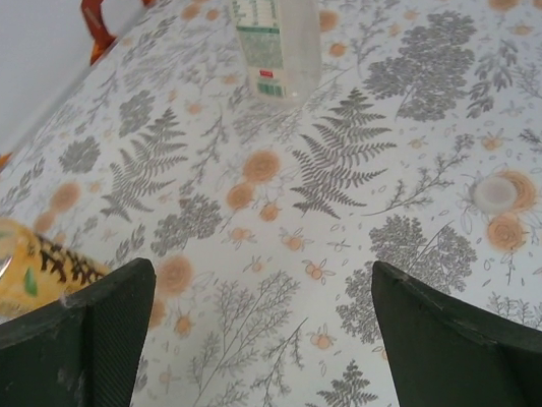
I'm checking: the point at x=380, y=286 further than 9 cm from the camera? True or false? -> true
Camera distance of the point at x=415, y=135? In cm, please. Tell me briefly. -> That's 40.7 cm.
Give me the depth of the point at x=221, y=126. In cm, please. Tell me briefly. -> That's 47.4 cm.
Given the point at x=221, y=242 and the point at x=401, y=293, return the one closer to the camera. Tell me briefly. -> I'd say the point at x=401, y=293.
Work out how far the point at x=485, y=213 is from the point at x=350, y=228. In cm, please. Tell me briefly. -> Somewhere around 11.8 cm.
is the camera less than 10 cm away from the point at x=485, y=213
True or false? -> false
